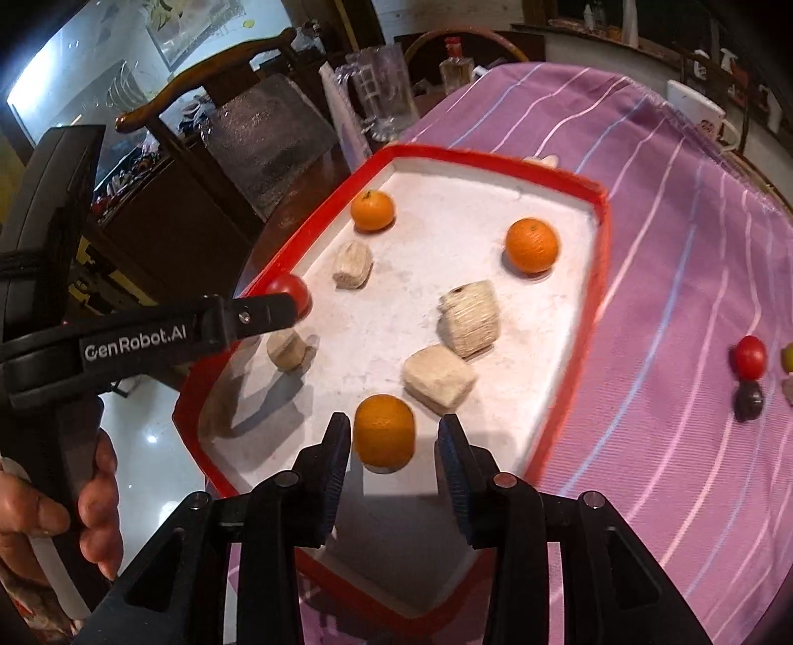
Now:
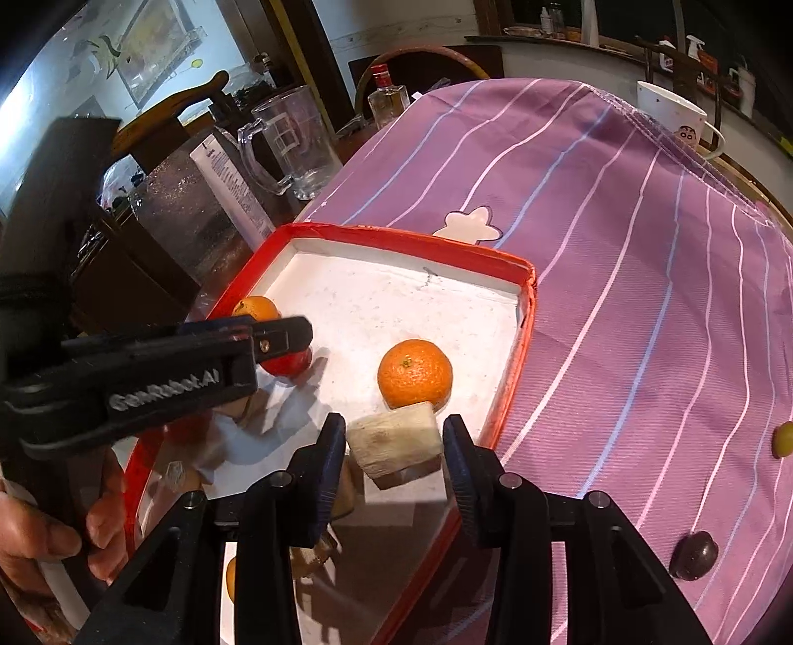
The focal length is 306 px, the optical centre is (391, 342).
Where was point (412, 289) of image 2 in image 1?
[507, 200]
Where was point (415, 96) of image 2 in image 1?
[477, 69]
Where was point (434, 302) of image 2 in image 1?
[527, 208]
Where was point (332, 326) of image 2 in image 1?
[446, 217]
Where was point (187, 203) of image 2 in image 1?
[260, 135]
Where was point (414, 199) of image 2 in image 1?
[497, 143]
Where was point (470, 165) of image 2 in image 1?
[542, 125]
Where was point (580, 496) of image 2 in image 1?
[648, 344]
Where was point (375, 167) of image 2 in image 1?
[461, 116]
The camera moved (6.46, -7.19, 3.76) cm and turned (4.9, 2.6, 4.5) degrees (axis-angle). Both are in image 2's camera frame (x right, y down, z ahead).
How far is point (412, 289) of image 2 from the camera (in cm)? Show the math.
Same point in image 1: (507, 200)
Lens distortion: too large to triangulate
Depth ≈ 19.6 cm
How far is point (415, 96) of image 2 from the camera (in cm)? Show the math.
Same point in image 1: (477, 69)
Lens distortion: too large to triangulate
Depth ≈ 39.9 cm
